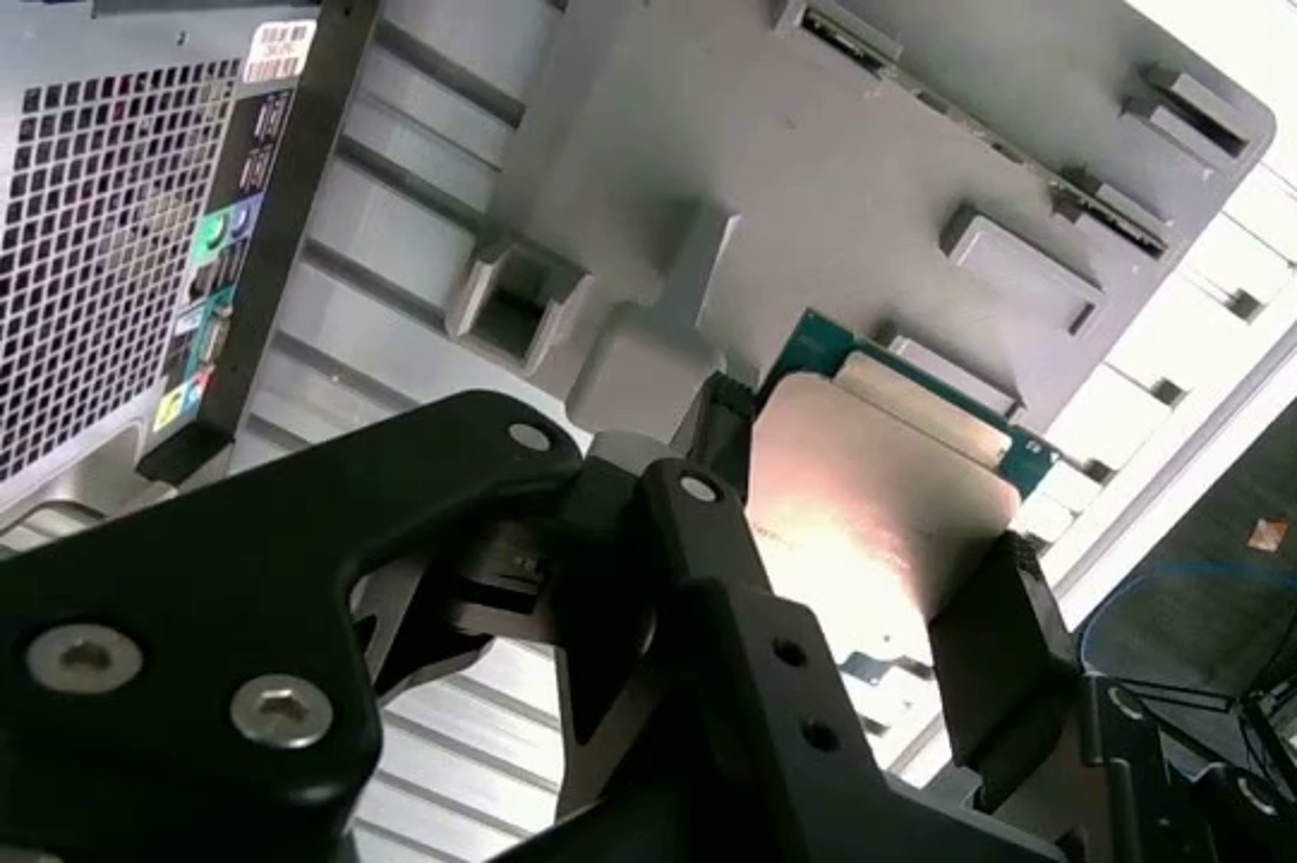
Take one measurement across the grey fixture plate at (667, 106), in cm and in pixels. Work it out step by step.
Actual size ~ 24.6 cm
Opposite edges: (495, 215), (1211, 215)
Apparent size = 1211 - 495 = 716 px
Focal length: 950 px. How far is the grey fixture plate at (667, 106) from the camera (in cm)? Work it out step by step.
Depth = focal length * actual size / apparent size = 950 * 24.6 / 716 = 32.6 cm
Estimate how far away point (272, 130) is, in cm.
29.5
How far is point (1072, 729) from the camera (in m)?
0.114
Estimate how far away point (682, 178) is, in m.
0.319
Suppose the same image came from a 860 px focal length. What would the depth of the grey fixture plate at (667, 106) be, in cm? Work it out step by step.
Depth = focal length * actual size / apparent size = 860 * 24.6 / 716 = 29.5 cm
